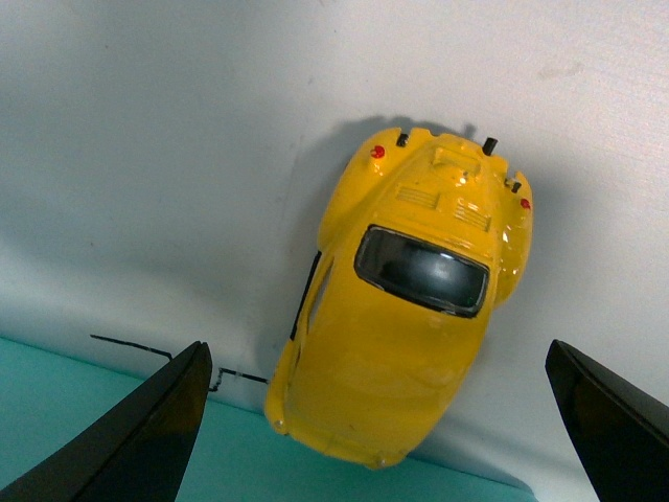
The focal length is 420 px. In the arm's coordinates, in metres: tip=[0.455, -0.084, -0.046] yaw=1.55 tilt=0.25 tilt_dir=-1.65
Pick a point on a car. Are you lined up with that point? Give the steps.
Car: pixel (402, 303)
Spot straight below the gripper: (370, 344)
Error right in the picture ~ 0.007 m
Error up in the picture ~ 0.019 m
Picture right, in the arm's axes = (cos(yaw), sin(yaw)) = (cos(1.55), sin(1.55)) = (0.021, 1.000)
Picture up, in the arm's axes = (-sin(yaw), cos(yaw)) = (-1.000, 0.021)
Move = error right * picture right + error up * picture up = 0.007 * (0.021, 1.000) + 0.019 * (-1.000, 0.021) = (-0.019, 0.007) m
New position = tip + move = (0.455, -0.084) + (-0.019, 0.007) = (0.436, -0.077) m
Length of the move = sqrt((-0.019)**2 + 0.007**2) = 0.02025 m
Lined up (within 0.02 m)? 0.02025 >= 0.02, so no
